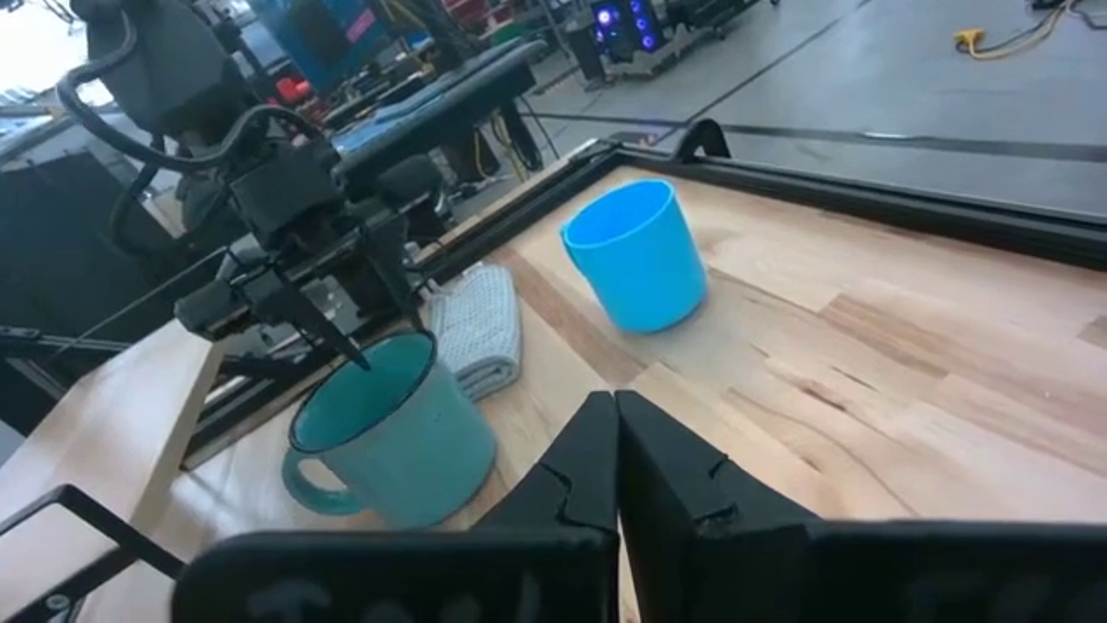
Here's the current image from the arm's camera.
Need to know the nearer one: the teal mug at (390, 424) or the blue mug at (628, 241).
the teal mug
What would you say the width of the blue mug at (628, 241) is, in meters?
0.079 meters
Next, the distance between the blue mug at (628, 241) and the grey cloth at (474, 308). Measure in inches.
9.2 inches
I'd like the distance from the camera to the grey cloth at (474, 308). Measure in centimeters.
56.6 centimeters
